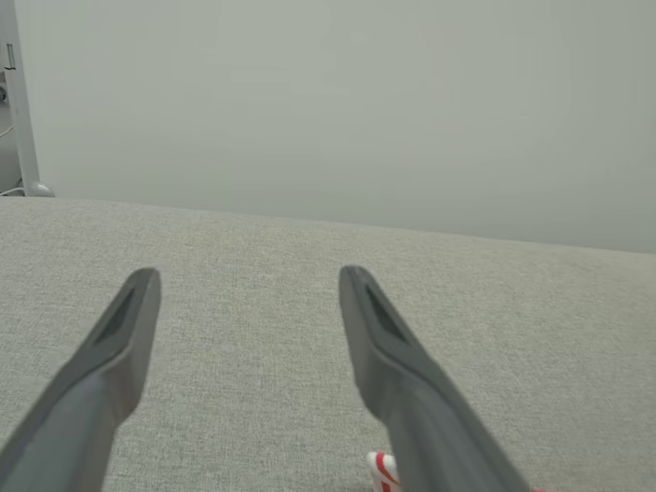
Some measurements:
> Looking at this photo, what's the depth of the point at 50,450? Measure in cm. A rough figure will do. Write numbers in words.
Six centimetres.
> depth from camera for the point at 44,181
Measure in cm. A rough figure will do. Write numbers in words.
Sixty-six centimetres.
> I want the one farther from the camera, the point at 70,102 or the point at 213,326.
The point at 70,102.
> Who's farther from the camera here, the point at 48,321 or the point at 318,215?
The point at 318,215.
